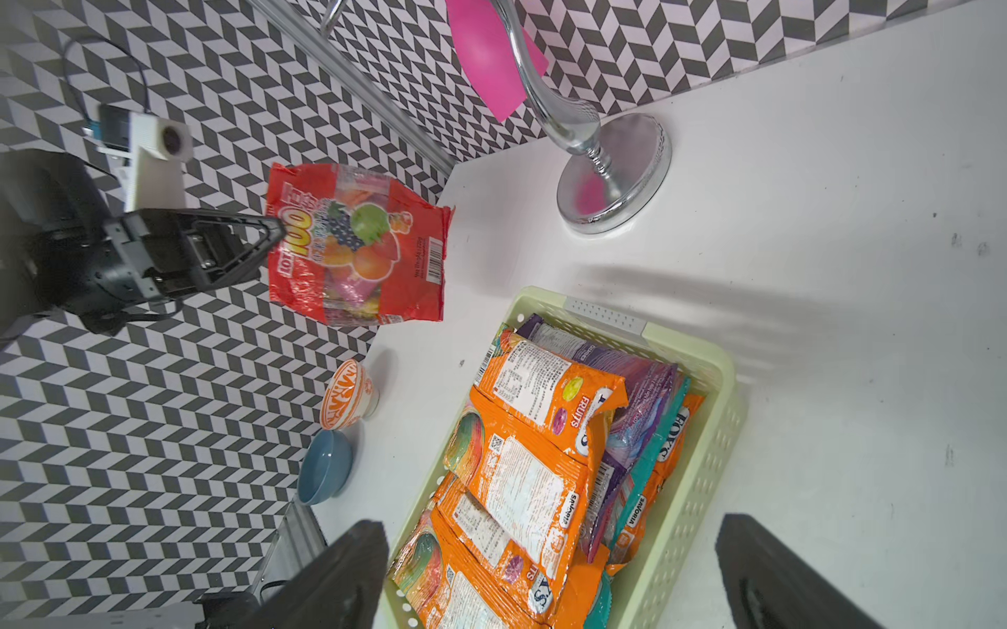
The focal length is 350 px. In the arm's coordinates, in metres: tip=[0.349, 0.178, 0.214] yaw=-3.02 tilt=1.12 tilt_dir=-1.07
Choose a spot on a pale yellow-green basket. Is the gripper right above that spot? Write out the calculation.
Pale yellow-green basket: pixel (704, 436)
Where the gripper would land: (716, 541)
Error right in the picture: about 0.021 m (measured parallel to the ground, though from here the point appears left of the landing spot)
Error up in the picture: about 0.049 m
Picture right, in the arm's axes = (cos(yaw), sin(yaw)) = (cos(-3.02), sin(-3.02)) = (-0.993, -0.121)
Picture up, in the arm's axes = (-sin(yaw), cos(yaw)) = (0.121, -0.993)
Move = error right * picture right + error up * picture up = 0.021 * (-0.993, -0.121) + 0.049 * (0.121, -0.993) = (-0.015, -0.051) m
New position = tip + move = (0.349, 0.178) + (-0.015, -0.051) = (0.334, 0.127) m
Length of the move = sqrt((-0.015)^2 + (-0.051)^2) = 0.053 m
Lined up (within 0.02 m)? 0.053 >= 0.02, so no
